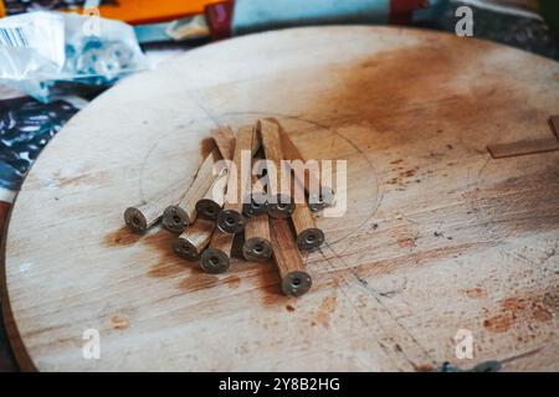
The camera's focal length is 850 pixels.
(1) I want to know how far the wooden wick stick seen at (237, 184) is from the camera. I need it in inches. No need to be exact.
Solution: Close to 21 inches.
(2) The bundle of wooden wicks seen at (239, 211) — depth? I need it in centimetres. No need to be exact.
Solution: Roughly 52 centimetres from the viewpoint.
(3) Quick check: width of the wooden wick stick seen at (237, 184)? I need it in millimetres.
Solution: Best guess: 13 millimetres.
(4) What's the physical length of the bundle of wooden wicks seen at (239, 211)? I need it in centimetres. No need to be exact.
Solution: About 13 centimetres, I think.
